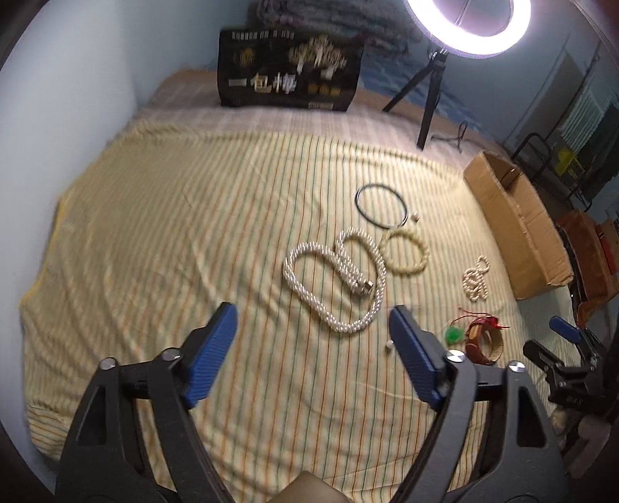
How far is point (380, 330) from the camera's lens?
0.200m

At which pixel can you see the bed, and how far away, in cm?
[154,216], 21.0 cm

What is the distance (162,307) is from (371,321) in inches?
7.36

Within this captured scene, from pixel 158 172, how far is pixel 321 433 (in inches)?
12.66

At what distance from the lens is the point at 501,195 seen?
0.266m

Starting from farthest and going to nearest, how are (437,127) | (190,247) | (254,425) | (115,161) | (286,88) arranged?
(437,127)
(286,88)
(115,161)
(190,247)
(254,425)

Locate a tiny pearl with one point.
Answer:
(389, 345)

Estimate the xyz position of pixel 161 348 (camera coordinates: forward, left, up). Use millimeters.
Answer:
(154, 122, -86)

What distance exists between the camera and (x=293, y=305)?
7.79 inches

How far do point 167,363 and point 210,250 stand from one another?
157 millimetres

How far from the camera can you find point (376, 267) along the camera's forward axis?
0.765 ft

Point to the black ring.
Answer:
[381,204]

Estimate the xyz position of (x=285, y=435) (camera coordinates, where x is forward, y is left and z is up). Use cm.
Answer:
(14.1, 1.9, -14.9)

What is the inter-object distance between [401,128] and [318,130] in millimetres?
190

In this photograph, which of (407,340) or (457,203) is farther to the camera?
(457,203)

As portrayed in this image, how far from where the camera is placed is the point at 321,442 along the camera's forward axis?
0.466ft

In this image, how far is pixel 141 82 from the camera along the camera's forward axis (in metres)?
0.286

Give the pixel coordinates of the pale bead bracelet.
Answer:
[406, 252]

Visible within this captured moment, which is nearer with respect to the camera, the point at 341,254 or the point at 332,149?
the point at 341,254

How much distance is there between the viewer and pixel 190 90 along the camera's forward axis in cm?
35.9

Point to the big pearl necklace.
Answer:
(336,279)

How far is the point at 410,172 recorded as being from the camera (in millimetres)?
324
